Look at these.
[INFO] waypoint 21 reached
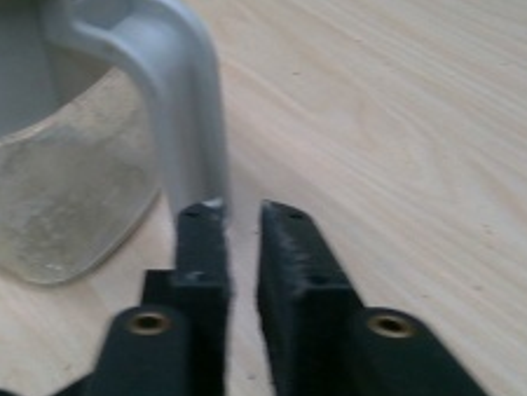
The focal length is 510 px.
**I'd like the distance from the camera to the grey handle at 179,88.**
11.8 cm

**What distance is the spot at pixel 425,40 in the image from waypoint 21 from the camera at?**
27.9 cm

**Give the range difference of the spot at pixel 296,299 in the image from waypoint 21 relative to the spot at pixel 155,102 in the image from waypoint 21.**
-3.6 cm

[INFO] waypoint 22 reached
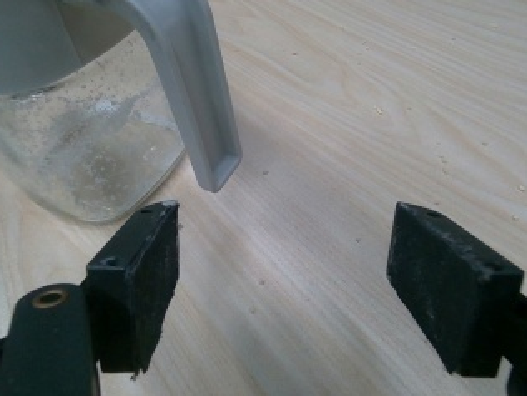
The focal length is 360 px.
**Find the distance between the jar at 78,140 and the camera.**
12.0 cm

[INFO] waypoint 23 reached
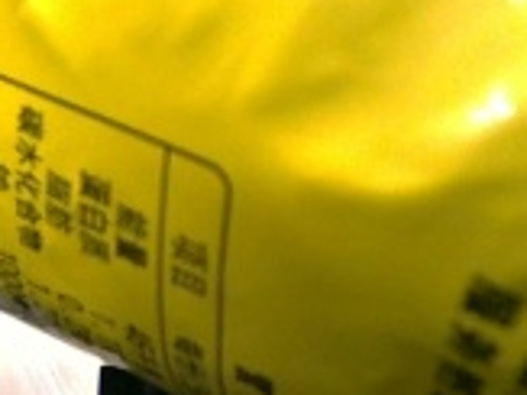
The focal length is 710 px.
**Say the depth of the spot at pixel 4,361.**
29.5 cm

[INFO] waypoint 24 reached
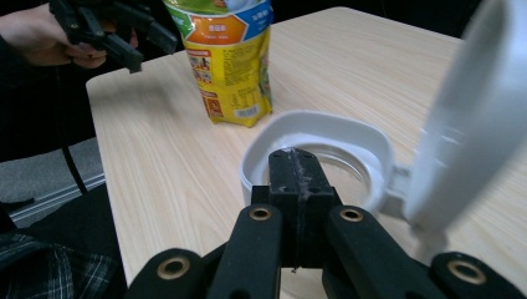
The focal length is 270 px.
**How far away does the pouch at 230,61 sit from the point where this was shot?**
27.1 cm

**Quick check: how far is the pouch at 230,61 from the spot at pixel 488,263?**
27.1 cm

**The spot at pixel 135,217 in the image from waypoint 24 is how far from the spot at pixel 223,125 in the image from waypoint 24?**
14.9 cm

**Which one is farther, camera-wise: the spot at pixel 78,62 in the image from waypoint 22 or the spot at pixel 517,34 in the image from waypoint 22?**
the spot at pixel 517,34 in the image from waypoint 22

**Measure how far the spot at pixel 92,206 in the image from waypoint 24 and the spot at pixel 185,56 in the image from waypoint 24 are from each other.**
30.9 cm

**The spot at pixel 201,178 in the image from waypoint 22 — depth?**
12.8 cm

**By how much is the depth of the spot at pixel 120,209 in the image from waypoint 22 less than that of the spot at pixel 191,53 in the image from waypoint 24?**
13.0 cm

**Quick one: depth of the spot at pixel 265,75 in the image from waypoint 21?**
25.3 cm

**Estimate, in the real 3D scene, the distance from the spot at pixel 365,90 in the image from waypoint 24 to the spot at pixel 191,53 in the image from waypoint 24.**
23.8 cm

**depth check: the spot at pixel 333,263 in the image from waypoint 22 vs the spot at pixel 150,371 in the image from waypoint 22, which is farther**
the spot at pixel 333,263 in the image from waypoint 22

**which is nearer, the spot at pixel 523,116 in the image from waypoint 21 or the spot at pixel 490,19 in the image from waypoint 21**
the spot at pixel 523,116 in the image from waypoint 21

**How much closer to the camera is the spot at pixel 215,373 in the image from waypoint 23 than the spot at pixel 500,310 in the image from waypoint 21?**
10.9 cm

